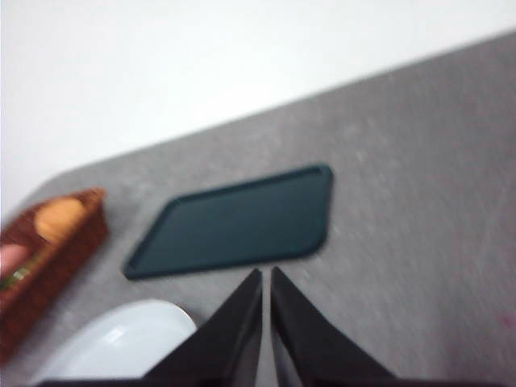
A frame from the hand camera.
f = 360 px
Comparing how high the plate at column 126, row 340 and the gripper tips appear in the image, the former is lower.
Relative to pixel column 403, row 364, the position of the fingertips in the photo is higher.
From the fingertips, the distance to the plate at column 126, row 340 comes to 11.7 inches.
